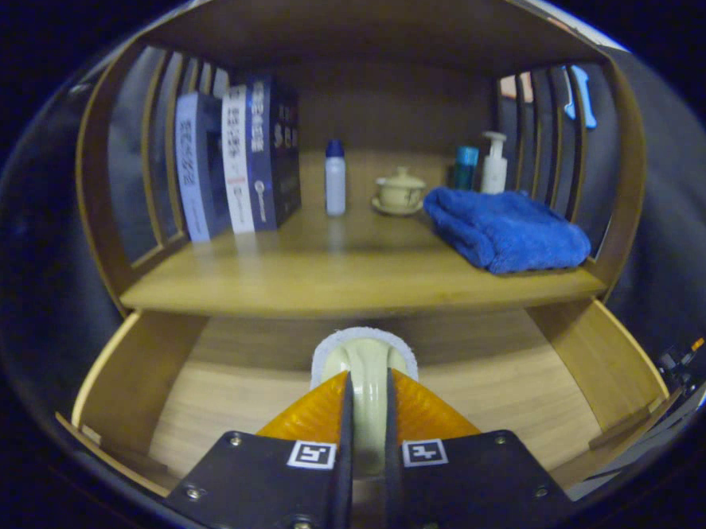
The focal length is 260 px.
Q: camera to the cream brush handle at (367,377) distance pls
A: 0.131 metres
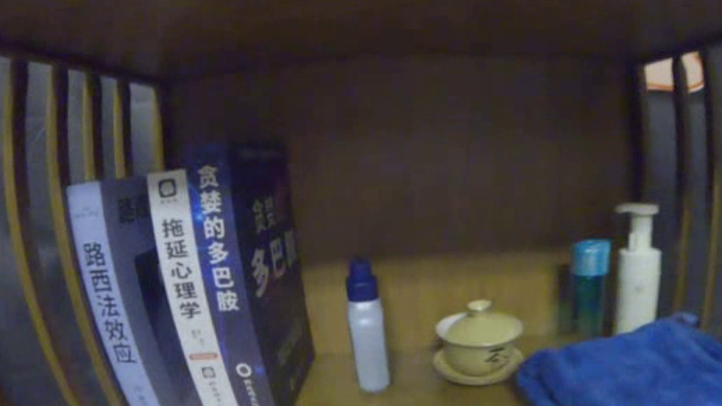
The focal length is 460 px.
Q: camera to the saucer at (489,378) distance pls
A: 0.368 metres
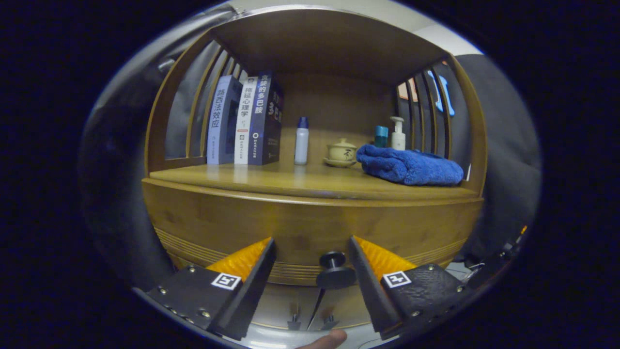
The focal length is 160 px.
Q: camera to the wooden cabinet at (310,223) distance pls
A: 0.136 metres
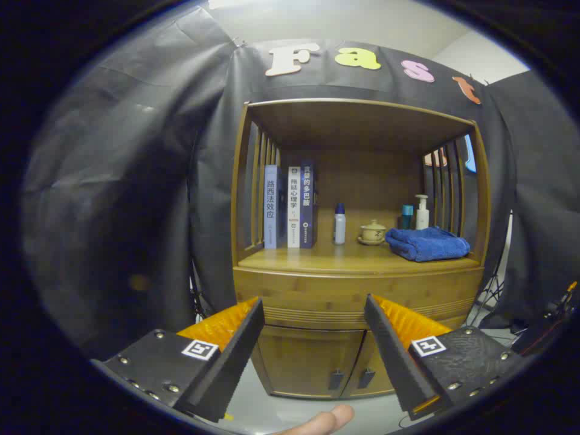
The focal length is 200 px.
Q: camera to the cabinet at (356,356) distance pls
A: 0.326 metres
